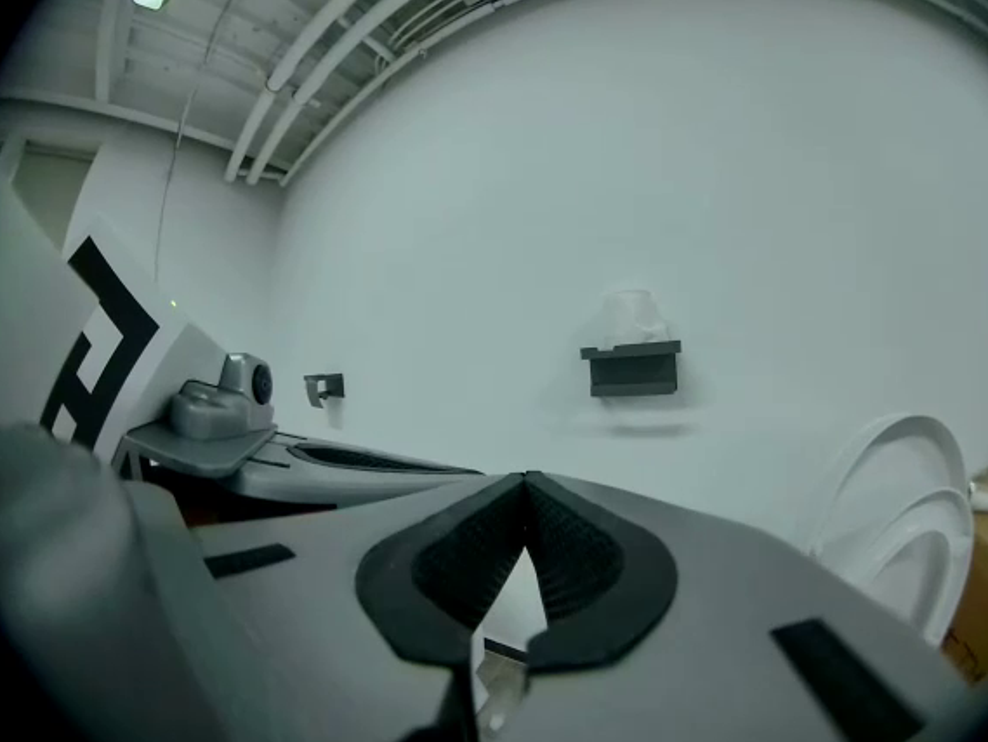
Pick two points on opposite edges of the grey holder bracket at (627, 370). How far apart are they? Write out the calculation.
Real size ≈ 16.8 cm
Endpoints: (590, 373), (675, 367)
Size in the image = √((675 − 590)² + (373 − 367)²) = 85 px
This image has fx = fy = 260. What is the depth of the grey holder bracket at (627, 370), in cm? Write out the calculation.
Distance from the camera = focal length × real size / size in the image = 260 × 16.8 / 85 = 51.4 cm
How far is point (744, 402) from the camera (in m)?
0.406
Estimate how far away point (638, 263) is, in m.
0.496
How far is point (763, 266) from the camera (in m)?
0.390
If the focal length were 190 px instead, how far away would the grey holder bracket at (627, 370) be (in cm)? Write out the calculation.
Distance from the camera = focal length × real size / size in the image = 190 × 16.8 / 85 = 37.6 cm
